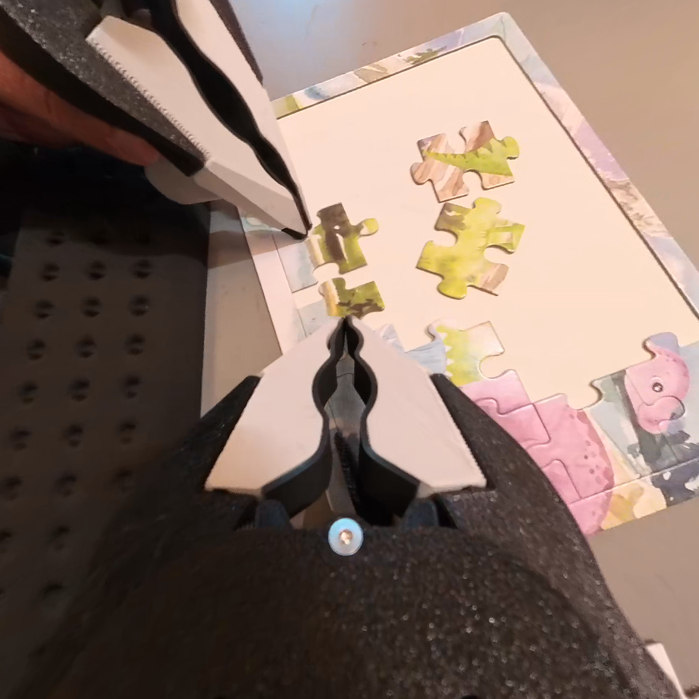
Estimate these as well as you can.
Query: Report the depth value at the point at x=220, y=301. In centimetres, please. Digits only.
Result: 17.5
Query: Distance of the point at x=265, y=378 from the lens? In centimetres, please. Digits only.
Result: 9.5
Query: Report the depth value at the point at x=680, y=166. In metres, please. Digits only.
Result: 0.164
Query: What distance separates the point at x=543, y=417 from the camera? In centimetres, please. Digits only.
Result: 14.2
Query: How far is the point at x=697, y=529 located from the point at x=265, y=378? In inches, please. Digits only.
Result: 7.6
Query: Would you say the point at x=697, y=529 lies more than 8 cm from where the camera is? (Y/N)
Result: Y
